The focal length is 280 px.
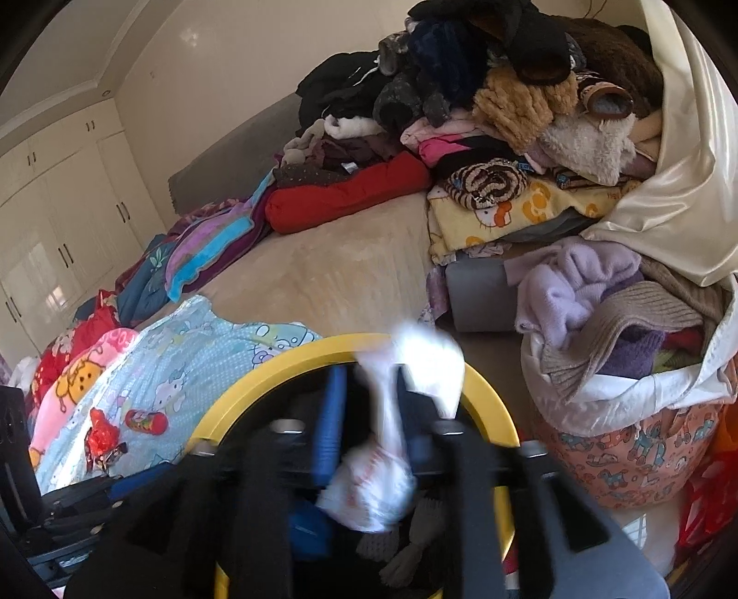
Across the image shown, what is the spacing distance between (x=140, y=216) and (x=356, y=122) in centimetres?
283.3

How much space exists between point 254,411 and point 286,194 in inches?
27.67

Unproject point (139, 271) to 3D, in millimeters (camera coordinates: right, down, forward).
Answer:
(-866, -121, 816)

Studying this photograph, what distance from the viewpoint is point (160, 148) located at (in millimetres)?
1866

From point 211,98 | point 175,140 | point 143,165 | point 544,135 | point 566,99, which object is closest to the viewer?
point 566,99

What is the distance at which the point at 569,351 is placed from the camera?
32.0 centimetres

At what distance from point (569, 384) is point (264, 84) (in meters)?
2.06

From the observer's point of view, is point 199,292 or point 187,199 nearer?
point 199,292

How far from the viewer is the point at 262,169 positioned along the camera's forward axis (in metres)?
1.47

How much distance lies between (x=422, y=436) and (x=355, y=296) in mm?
418

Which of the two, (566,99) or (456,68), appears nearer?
(566,99)

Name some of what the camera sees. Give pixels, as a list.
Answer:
- white plastic bag (369,489)
- heaped laundry basket (632,456)

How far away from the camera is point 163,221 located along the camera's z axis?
2.47 meters

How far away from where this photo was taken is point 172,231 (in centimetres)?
125.1

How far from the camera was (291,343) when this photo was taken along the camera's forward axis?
0.38 meters

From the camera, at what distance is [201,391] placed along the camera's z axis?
1.038ft

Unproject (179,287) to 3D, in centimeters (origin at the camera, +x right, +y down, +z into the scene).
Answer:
(-54.7, -4.5, 69.7)

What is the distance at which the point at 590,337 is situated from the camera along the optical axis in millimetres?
297
